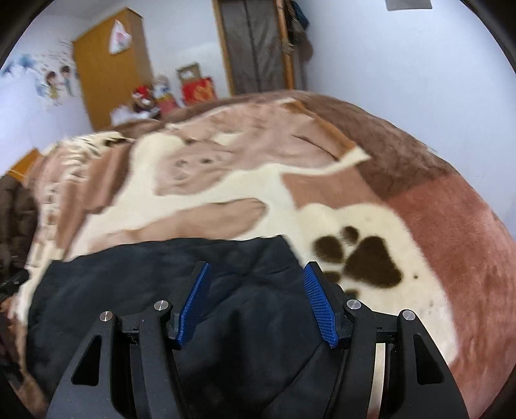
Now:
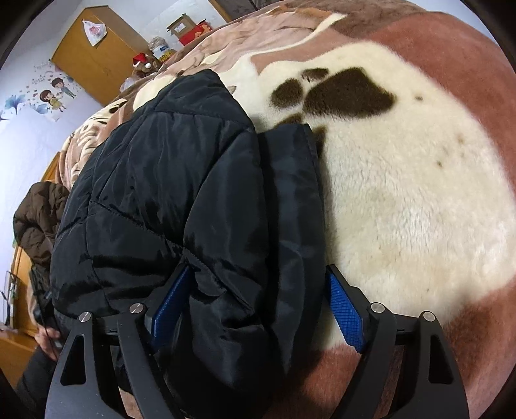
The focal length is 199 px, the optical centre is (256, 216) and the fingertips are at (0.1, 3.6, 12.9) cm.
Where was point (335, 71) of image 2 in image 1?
[364, 235]
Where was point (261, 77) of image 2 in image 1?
[300, 215]
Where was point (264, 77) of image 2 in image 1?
[305, 218]
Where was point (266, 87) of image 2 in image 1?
[308, 231]
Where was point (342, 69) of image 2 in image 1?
[370, 235]
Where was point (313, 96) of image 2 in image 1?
[351, 264]
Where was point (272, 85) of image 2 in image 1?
[313, 231]
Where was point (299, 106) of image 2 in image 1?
[339, 266]
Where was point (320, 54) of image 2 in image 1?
[349, 204]
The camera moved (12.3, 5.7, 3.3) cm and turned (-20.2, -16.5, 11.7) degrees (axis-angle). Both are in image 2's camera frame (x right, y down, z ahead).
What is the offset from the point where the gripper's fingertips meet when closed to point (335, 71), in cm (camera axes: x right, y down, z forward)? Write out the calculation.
Same point in image 1: (364, 235)
Lens distortion: noticeable, but triangulation still works here
Without the rotation = (364, 235) rotated by (20.2, 16.5, -11.7) degrees = (459, 122)
Shift in x = 459 - 335 = 124 px
Pixels from centre = 459 - 256 = 203 px
Depth = (focal length * move right - pixels from centre * move ahead) / shift = (199 * 12.3 - 203 * 3.3) / 124 = (2447.7 - 669.9) / 124 = 1777.8 / 124 = 14.3 cm
Right of the camera ~ 7.6 cm
Down from the camera ~ -14.0 cm
From the fingertips = (right, down, depth) - fingertips = (7.6, -14.0, 14.3) - (0.1, 3.6, 12.9) = (7.5, -17.6, 1.4) cm
If I closed now, would that point be between the fingertips? no
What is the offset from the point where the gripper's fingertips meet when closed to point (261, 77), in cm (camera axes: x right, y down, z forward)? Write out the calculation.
Same point in image 1: (300, 215)
Lens distortion: noticeable, but triangulation still works here
Without the rotation = (300, 215) rotated by (20.2, 16.5, -11.7) degrees = (363, 119)
Shift in x = 363 - 261 = 102 px
Pixels from centre = 363 - 256 = 107 px
Depth = (focal length * move right - pixels from centre * move ahead) / shift = (199 * 12.3 - 107 * 3.3) / 102 = (2447.7 - 353.1) / 102 = 2094.6 / 102 = 20.5 cm
Right of the camera ~ 0.6 cm
Down from the camera ~ -17.5 cm
From the fingertips = (right, down, depth) - fingertips = (0.6, -17.5, 20.5) - (0.1, 3.6, 12.9) = (0.5, -21.1, 7.6) cm
If I closed now, would that point be between the fingertips? no
